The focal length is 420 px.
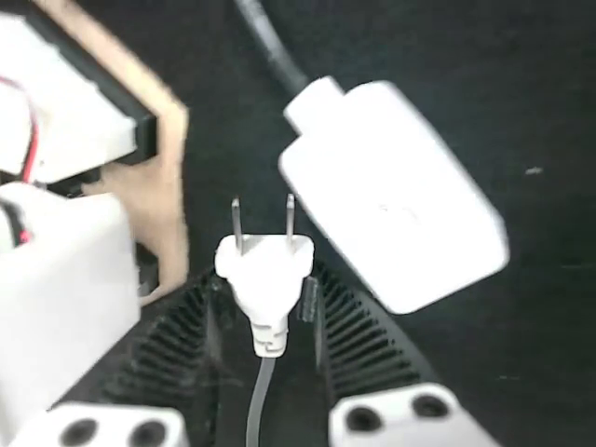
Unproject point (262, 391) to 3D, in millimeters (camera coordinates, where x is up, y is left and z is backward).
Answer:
(-66, 12, -162)

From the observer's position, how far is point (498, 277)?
116mm

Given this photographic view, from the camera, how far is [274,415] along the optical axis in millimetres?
166

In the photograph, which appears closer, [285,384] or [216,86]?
[216,86]

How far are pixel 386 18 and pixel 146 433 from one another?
0.326 ft

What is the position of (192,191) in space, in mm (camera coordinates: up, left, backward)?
(8, 32, -136)

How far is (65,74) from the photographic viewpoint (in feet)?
0.432

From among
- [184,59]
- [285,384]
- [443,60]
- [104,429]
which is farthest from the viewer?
[285,384]

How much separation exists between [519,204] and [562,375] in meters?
0.055

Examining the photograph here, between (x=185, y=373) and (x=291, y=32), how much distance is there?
8.4 centimetres

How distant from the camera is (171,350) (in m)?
0.091

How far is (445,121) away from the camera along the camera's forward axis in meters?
0.104

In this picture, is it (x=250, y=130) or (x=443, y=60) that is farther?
(x=250, y=130)

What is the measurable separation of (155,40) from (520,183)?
10.5 cm

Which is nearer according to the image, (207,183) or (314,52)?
(314,52)

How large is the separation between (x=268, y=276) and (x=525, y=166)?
7.1 centimetres

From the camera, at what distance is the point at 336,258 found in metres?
0.129

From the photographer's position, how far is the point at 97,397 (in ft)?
0.258

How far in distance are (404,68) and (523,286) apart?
6.6 cm

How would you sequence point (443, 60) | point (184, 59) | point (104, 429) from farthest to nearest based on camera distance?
1. point (184, 59)
2. point (443, 60)
3. point (104, 429)

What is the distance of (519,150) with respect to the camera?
10.2cm

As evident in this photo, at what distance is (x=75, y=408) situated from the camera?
0.074 meters

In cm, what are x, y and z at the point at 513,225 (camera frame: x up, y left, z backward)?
(-0.2, -5.7, -10.9)
